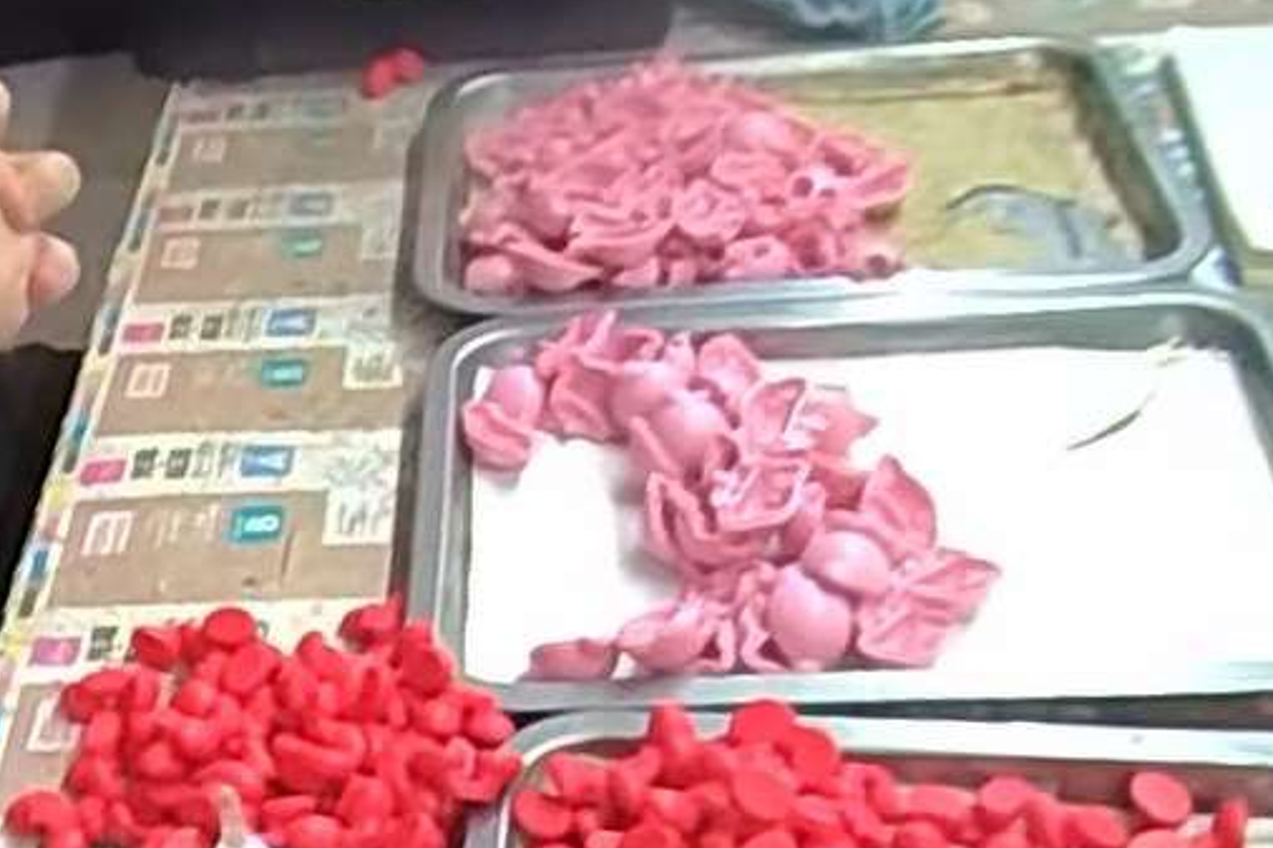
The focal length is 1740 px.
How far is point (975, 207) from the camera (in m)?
0.740
